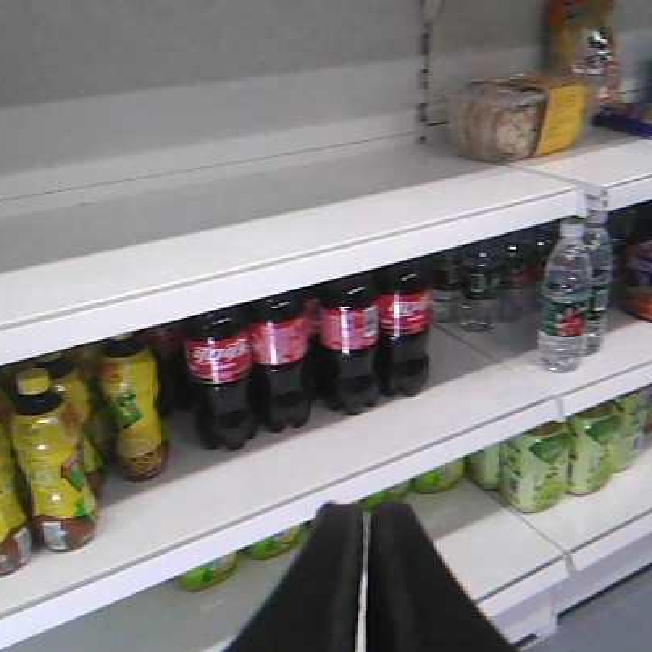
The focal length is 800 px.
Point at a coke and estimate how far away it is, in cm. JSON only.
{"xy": [218, 355], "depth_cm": 95.3}
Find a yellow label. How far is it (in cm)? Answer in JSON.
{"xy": [47, 444], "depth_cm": 80.0}
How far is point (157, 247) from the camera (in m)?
0.839
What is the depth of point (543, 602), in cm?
123.3
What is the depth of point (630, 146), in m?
1.154
